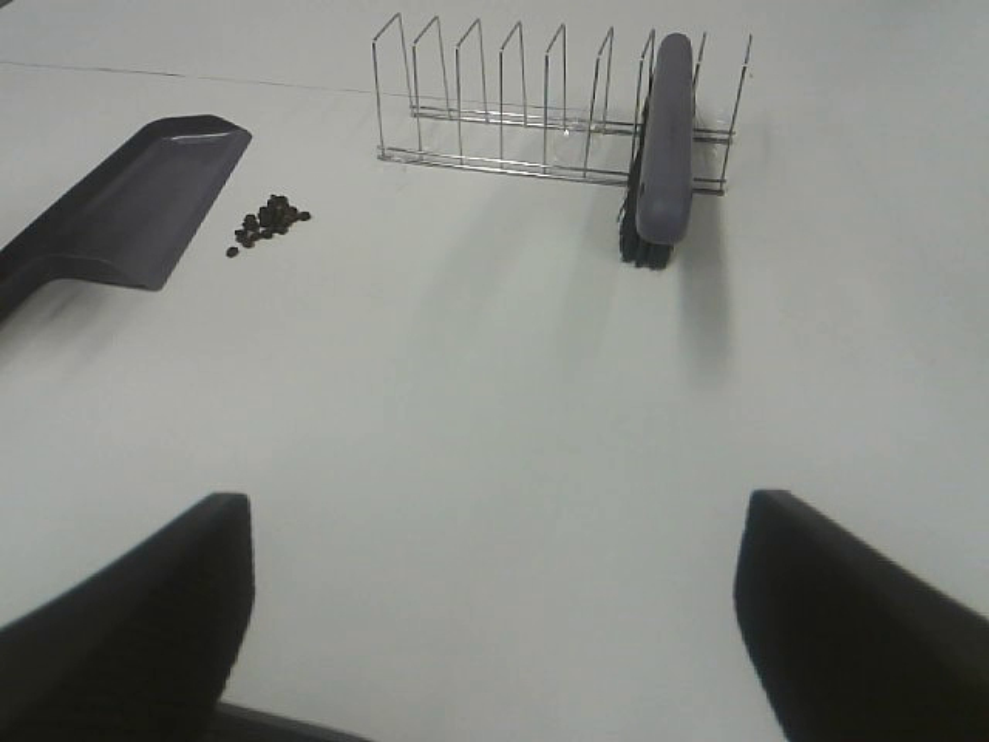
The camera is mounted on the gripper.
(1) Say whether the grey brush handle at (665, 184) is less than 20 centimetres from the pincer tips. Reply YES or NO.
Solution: NO
